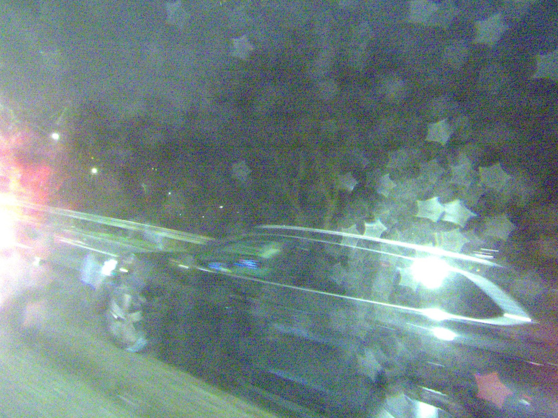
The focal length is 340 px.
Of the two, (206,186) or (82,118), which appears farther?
(82,118)

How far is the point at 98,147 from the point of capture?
2977 cm

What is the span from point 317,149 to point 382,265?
12113mm

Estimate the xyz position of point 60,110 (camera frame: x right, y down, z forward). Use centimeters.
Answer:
(-2369, -1025, 3694)

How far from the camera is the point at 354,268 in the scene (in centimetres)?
245

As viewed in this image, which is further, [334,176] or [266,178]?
[266,178]

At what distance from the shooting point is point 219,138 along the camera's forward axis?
20.8 metres

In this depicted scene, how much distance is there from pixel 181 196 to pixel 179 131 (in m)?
18.2

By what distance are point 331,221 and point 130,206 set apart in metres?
12.3

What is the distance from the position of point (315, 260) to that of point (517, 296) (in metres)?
1.24

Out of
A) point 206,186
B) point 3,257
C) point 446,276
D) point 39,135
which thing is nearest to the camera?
point 446,276

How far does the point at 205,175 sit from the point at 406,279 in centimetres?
1633

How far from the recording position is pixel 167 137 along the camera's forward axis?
39494 mm

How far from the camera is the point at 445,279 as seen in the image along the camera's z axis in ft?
7.60

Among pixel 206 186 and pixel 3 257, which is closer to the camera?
pixel 3 257

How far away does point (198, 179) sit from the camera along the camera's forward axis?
19168 millimetres

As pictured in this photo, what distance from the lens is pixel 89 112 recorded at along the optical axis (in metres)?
31.8

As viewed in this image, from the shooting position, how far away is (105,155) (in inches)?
1255

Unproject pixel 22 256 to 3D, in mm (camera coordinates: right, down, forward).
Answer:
(-5612, 1012, 7337)

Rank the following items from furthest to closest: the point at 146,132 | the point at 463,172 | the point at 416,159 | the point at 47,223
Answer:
the point at 146,132
the point at 47,223
the point at 463,172
the point at 416,159

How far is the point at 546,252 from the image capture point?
10694 millimetres

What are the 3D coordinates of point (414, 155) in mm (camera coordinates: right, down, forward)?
(4708, -1789, 12178)

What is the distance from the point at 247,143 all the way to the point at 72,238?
11899 mm
